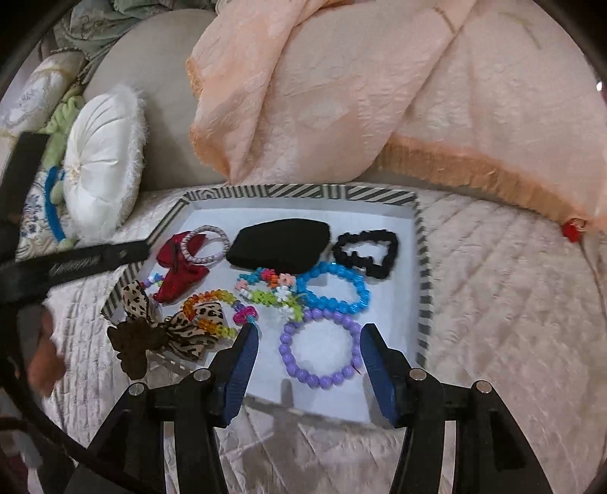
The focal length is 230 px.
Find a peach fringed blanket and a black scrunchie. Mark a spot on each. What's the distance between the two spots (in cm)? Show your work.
Peach fringed blanket: pixel (395, 97), depth ≈ 19.7 cm
Black scrunchie: pixel (380, 271), depth ≈ 20.6 cm
Gap across the image ≈ 19.9 cm
Depth gap = 20.6 − 19.7 = 0.9 cm
Straight-line distance = √(gap across the image² + depth gap²) = √(19.9² + 0.9²) = 19.9 cm
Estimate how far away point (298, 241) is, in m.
0.214
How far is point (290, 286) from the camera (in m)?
0.213
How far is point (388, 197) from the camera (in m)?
0.243
